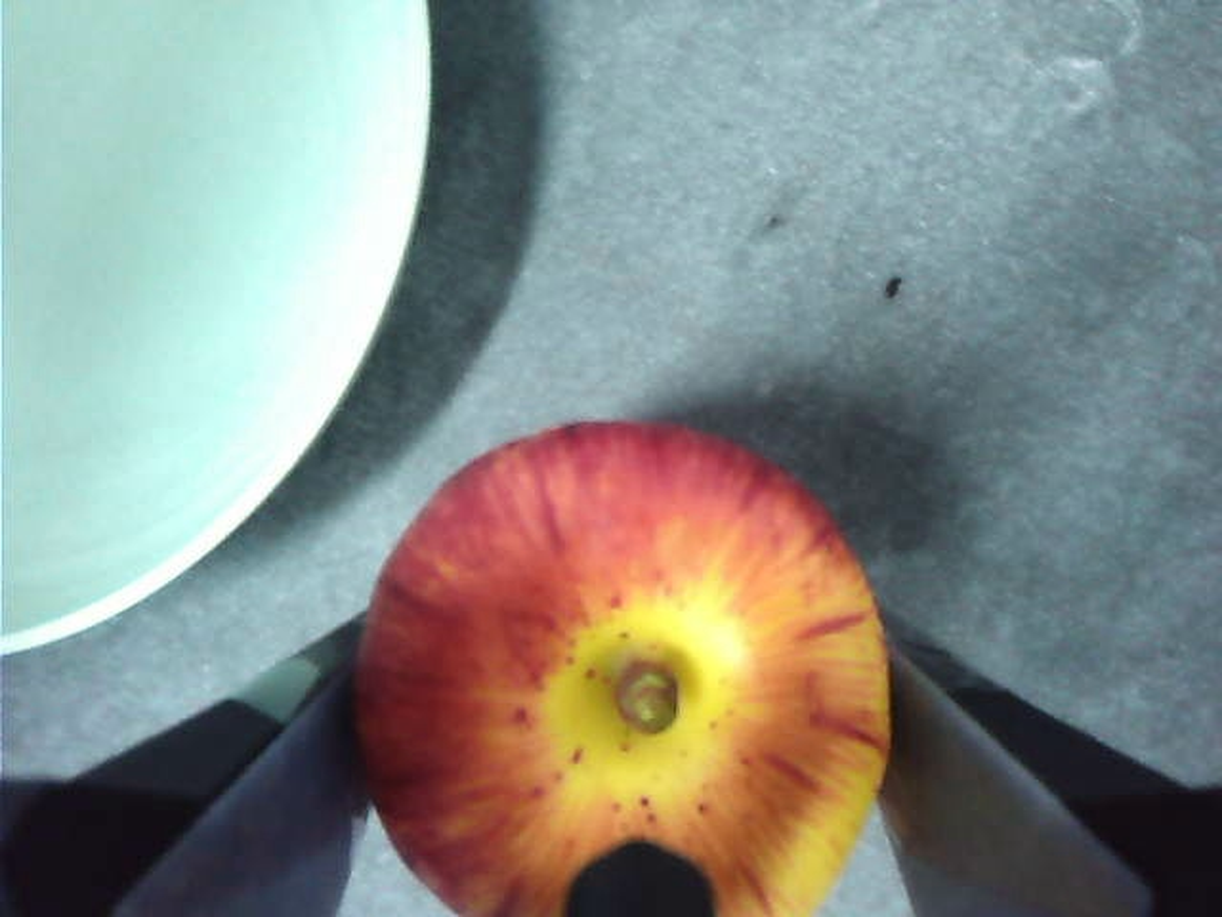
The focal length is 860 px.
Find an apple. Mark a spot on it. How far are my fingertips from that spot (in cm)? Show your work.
Where the fingertips would meet: pixel (625, 621), depth ≈ 13.4 cm
Apple: pixel (621, 644), depth ≈ 9.5 cm
Forward = object depth − fingertip depth = 9.5 − 13.4 = -3.9 cm
Right of the fingertips ≈ 0.0 cm
Down from the fingertips ≈ -0.5 cm
Straight-line distance = √(forward² + right² + down²) = √((-3.9)² + 0.0² + (-0.5)²) = 3.9 cm
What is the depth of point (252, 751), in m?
0.09
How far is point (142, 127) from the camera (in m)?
0.18
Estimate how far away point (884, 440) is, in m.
0.15
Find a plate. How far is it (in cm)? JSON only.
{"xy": [214, 161], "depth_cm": 18.0}
